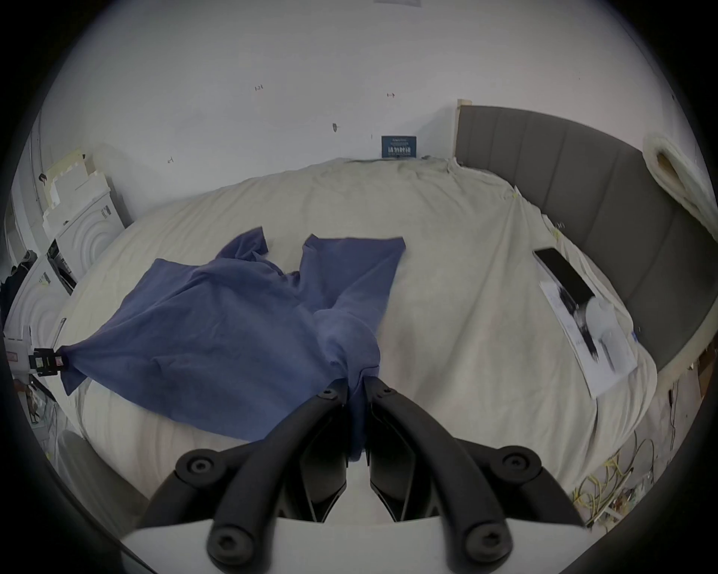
**Question:** camera to point (x=408, y=219) distance pls
**Answer:** Its depth is about 16.4 inches.

**Question:** farther from camera: point (x=396, y=396) or point (x=206, y=411)?
**Answer:** I think point (x=206, y=411).

**Question:** nearer the camera? point (x=301, y=224) or point (x=293, y=382)
**Answer:** Going with point (x=293, y=382).

**Question:** Next, the distance between point (x=293, y=382) and point (x=389, y=109).
**Answer:** Close to 44.1 inches.

**Question:** Estimate how far from the lens point (x=389, y=109) is.
**Answer:** Approximately 30.3 inches.

**Question:** Along the viewing direction, how far away is point (x=285, y=178)?
**Answer:** It's 29.7 inches away.

